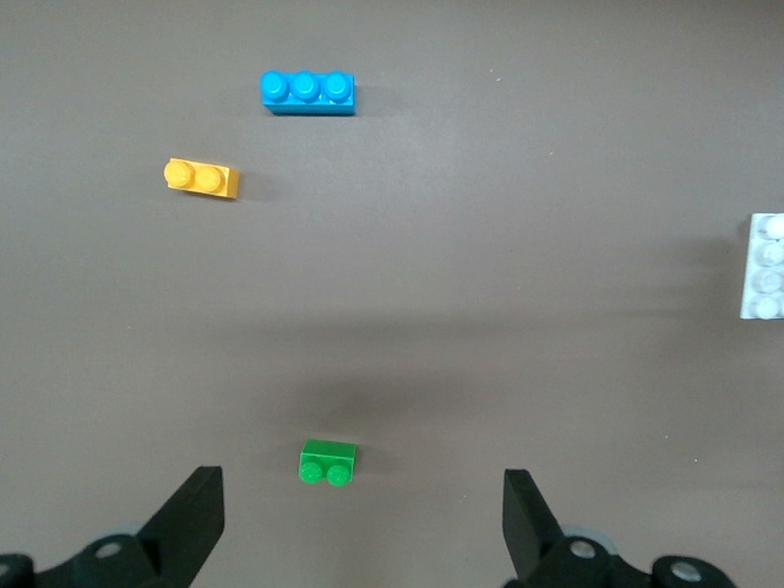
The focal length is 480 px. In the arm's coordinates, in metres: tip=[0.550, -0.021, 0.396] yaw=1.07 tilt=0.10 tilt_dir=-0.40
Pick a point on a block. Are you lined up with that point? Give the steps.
Block: pixel (303, 92)
Where the gripper would land: (383, 288)
Offset right in the image ≈ -0.075 m
Offset up in the image ≈ 0.208 m
Image right, in the arm's axes = (cos(yaw), sin(yaw)) = (cos(1.07), sin(1.07)) = (0.480, 0.877)
Image up, in the arm's axes = (-sin(yaw), cos(yaw)) = (-0.877, 0.480)
Move = offset right · image right + offset up · image up = -0.075 · (0.480, 0.877) + 0.208 · (-0.877, 0.480) = (-0.218, 0.034) m
New position = tip + move = (0.550, -0.021) + (-0.218, 0.034) = (0.332, 0.013) m
Distance to move = √((-0.218)² + 0.034²) = 0.221 m
Lined up (within 0.02 m)? 0.221 ≥ 0.02, so no
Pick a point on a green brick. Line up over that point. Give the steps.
Green brick: pixel (327, 459)
Where the gripper would land: (383, 288)
Offset right in the image ≈ -0.071 m
Offset up in the image ≈ -0.198 m
Image right, in the arm's axes = (cos(yaw), sin(yaw)) = (cos(1.07), sin(1.07)) = (0.480, 0.877)
Image up, in the arm's axes = (-sin(yaw), cos(yaw)) = (-0.877, 0.480)
Move = offset right · image right + offset up · image up = -0.071 · (0.480, 0.877) + (-0.198) · (-0.877, 0.480) = (0.140, -0.157) m
New position = tip + move = (0.550, -0.021) + (0.140, -0.157) = (0.690, -0.178) m
Distance to move = √(0.140² + (-0.157)²) = 0.210 m
Lined up already (within 0.02 m)? 0.210 ≥ 0.02, so no
